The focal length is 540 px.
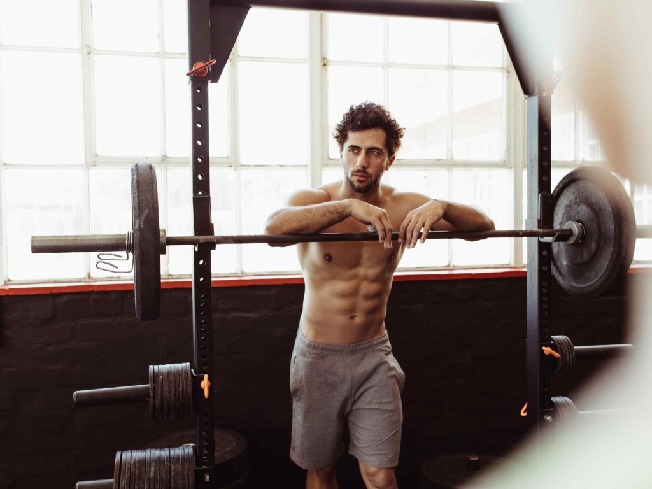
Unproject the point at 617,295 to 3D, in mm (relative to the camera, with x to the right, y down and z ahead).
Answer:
(1625, 286, 3037)

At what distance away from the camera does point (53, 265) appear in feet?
8.34

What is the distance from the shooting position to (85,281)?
253 centimetres

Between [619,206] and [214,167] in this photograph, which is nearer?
[619,206]

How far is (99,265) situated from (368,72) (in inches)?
64.1

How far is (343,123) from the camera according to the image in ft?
7.07

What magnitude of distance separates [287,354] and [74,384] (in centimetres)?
97

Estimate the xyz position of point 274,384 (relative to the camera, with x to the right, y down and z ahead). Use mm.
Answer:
(-249, 681, 2641)

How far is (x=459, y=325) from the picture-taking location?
283 cm

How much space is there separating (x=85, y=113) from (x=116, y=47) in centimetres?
34

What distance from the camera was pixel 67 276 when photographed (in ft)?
8.36

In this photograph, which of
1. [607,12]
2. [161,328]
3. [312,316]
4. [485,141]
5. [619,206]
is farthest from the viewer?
[485,141]

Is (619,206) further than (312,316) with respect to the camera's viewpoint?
No

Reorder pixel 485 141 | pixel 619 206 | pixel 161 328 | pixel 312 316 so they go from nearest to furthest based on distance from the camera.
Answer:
1. pixel 619 206
2. pixel 312 316
3. pixel 161 328
4. pixel 485 141

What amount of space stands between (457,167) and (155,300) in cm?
203

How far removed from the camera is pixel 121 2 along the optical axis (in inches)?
99.3

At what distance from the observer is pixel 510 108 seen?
9.77ft

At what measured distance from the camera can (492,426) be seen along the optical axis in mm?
2922

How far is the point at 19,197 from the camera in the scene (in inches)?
97.2

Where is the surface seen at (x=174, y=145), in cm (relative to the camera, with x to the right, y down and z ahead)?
(-73, -47, 261)

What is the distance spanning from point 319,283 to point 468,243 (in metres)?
1.20

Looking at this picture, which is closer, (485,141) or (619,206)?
(619,206)

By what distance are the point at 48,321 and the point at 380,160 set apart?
1.62m
